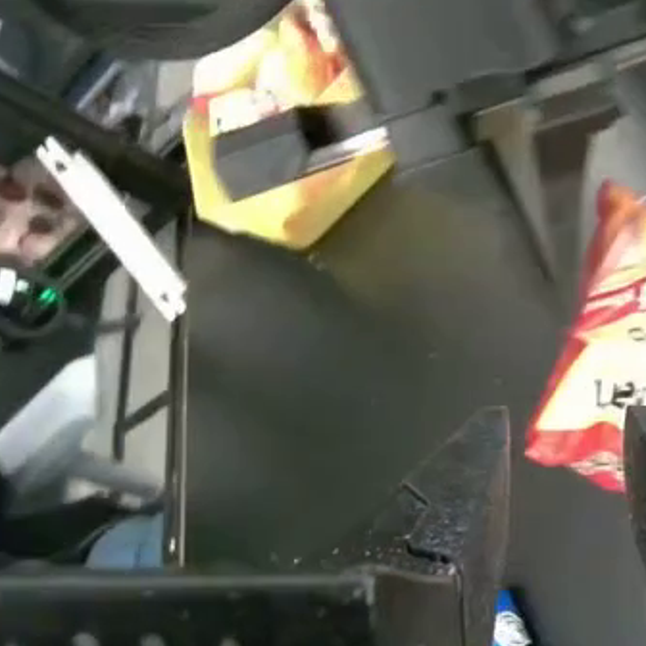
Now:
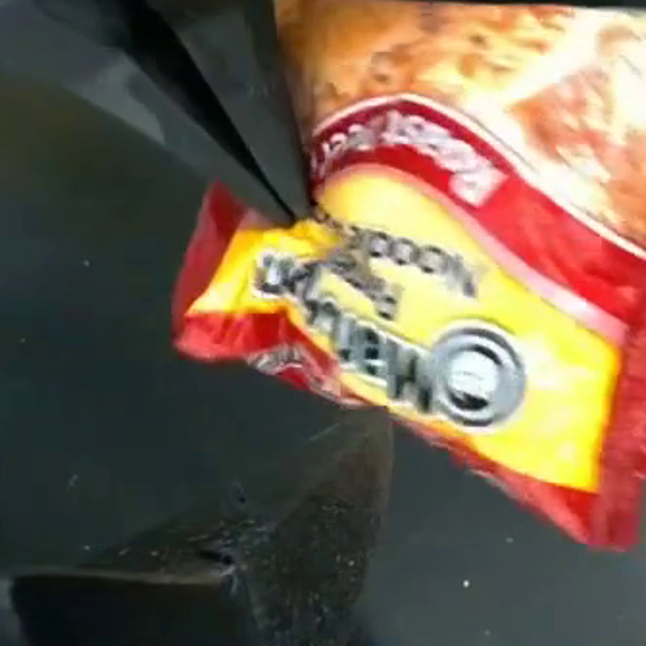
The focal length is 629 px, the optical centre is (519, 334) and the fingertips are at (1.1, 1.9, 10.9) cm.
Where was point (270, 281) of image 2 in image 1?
[602, 401]
